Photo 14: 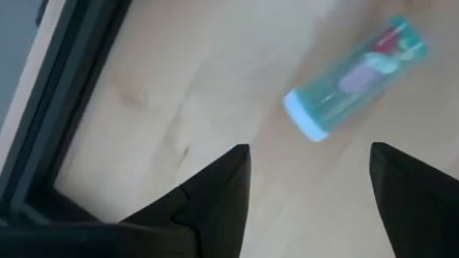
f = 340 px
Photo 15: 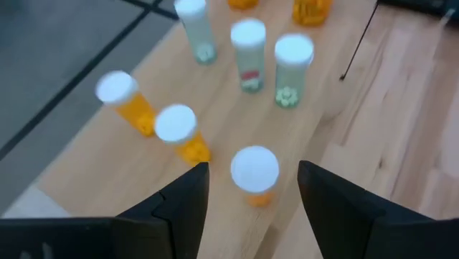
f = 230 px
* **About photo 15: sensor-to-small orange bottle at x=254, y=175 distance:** 5.0 in
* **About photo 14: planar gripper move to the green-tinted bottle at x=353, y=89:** 1.0 in to the right, then 0.2 in up
